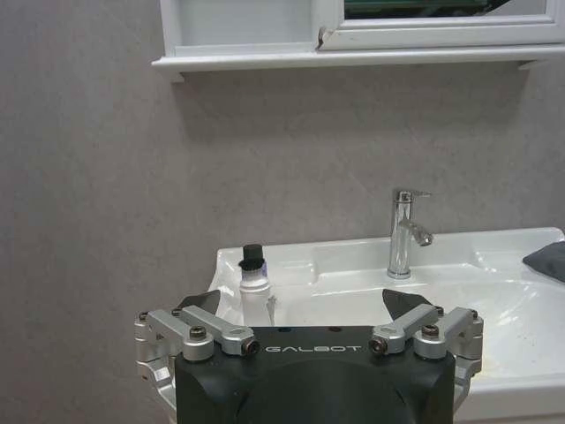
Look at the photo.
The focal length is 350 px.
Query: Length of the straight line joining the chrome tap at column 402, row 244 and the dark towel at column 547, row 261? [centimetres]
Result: Approx. 29.3 cm.
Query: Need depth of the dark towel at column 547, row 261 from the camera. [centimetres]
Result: Approx. 70.2 cm.
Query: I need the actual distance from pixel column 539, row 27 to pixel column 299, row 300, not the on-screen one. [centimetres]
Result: Approx. 67.7 cm.
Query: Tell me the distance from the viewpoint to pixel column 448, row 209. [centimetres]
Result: Approx. 80.9 cm.
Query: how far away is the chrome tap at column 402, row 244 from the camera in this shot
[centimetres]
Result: Approx. 72.7 cm.
